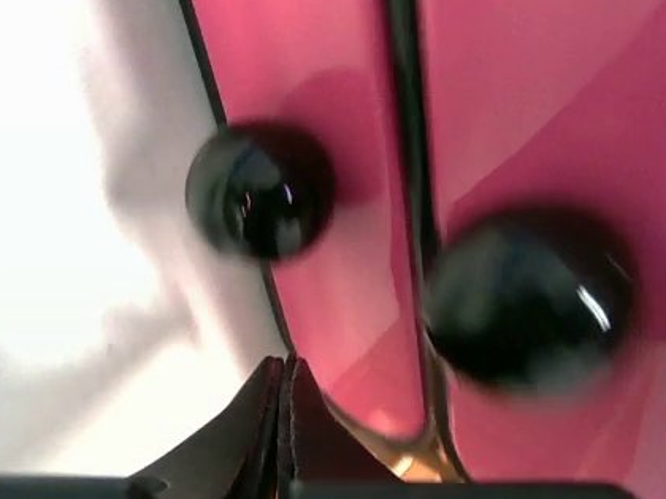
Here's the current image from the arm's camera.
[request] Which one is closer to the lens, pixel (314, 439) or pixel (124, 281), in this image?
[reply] pixel (314, 439)
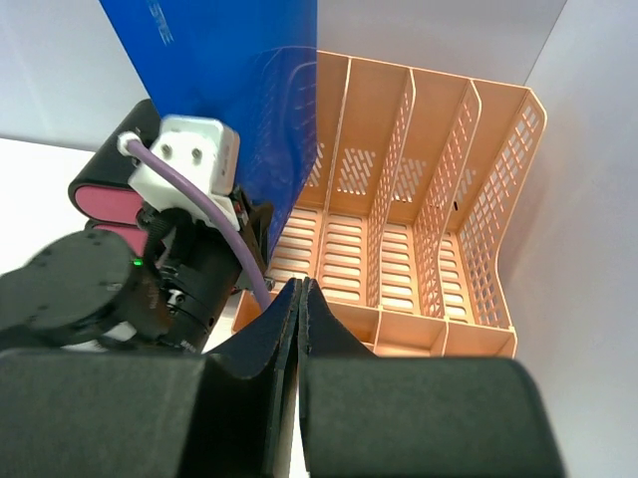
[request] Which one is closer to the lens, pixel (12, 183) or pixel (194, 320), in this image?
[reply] pixel (194, 320)
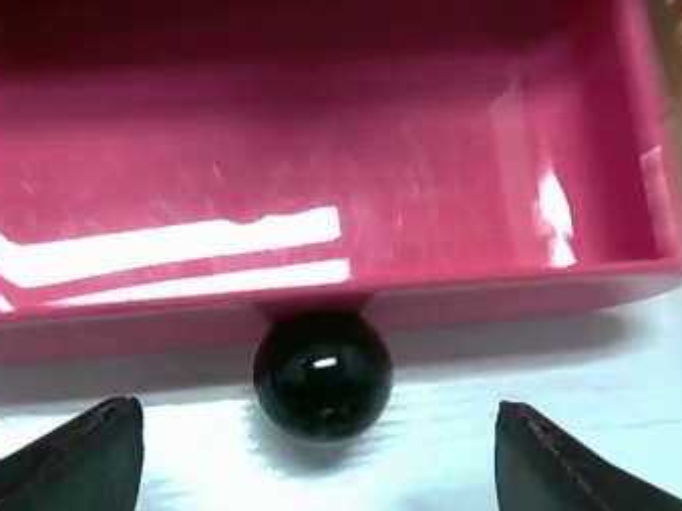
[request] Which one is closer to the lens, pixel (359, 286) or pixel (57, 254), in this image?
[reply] pixel (359, 286)
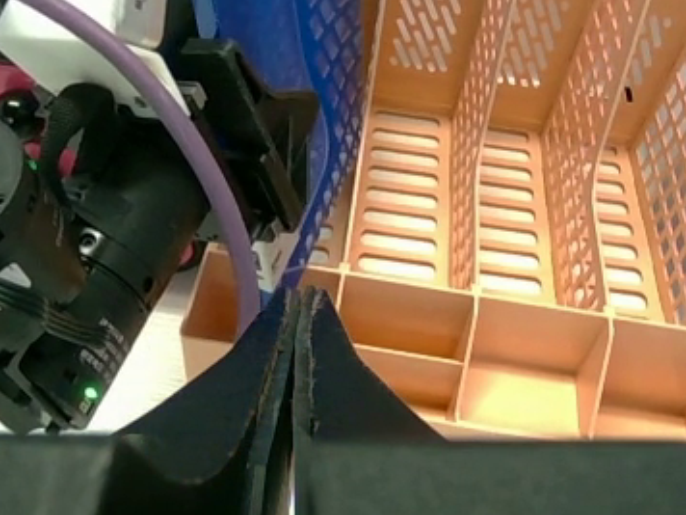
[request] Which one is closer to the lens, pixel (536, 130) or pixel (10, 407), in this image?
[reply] pixel (10, 407)
